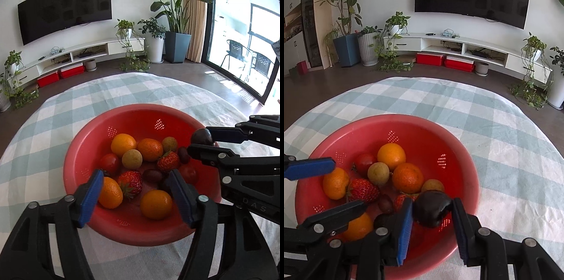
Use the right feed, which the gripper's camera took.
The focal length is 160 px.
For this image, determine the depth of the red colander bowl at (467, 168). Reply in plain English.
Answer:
The red colander bowl at (467, 168) sits about 155 millimetres away.
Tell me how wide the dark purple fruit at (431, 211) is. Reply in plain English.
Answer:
About 25 millimetres.
